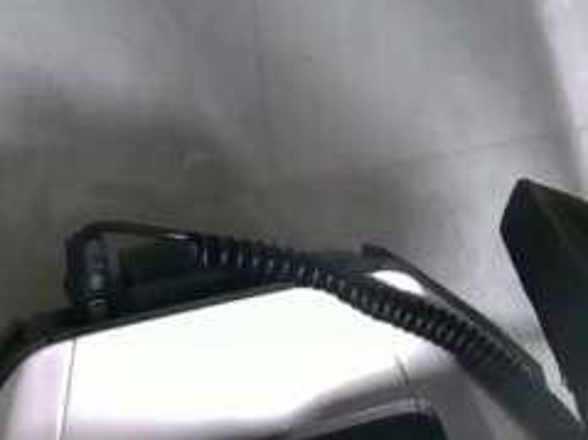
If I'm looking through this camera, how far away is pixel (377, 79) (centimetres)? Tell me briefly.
The distance from the camera to pixel (377, 79) is 72.4 cm.
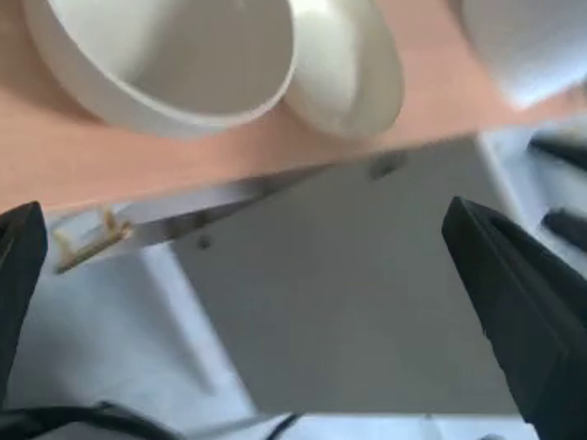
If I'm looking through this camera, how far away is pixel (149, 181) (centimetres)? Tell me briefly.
The distance from the camera to pixel (149, 181) is 27.5 cm.
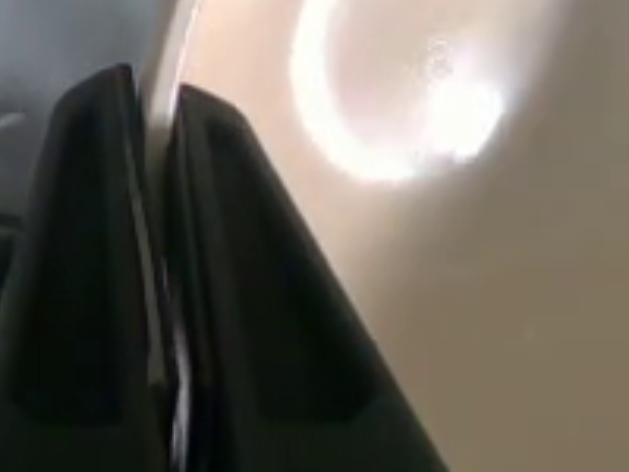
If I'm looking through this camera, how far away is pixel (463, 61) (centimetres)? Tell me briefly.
The distance from the camera to pixel (463, 61) is 19.6 cm.
